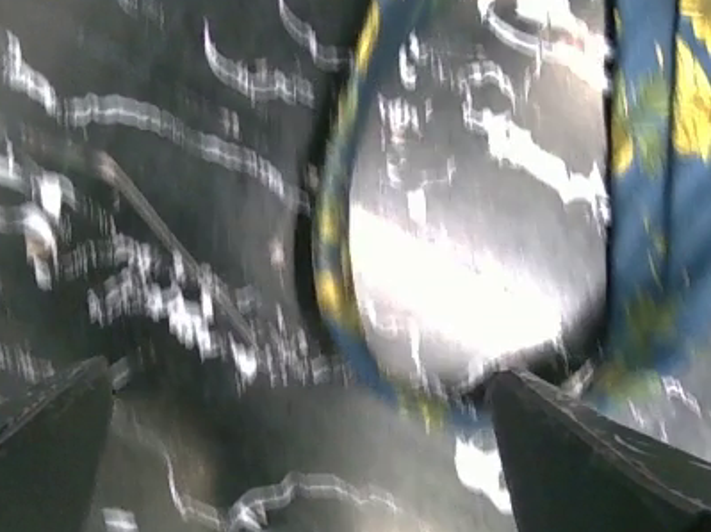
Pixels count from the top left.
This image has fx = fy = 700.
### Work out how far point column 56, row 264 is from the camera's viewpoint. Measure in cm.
21.7cm

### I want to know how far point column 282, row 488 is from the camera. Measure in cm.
22.8cm

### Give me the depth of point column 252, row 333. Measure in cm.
22.6cm

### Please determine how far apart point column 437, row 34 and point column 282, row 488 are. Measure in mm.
159mm

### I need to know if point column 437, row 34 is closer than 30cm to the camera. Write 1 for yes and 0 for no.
1

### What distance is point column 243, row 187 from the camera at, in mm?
225mm

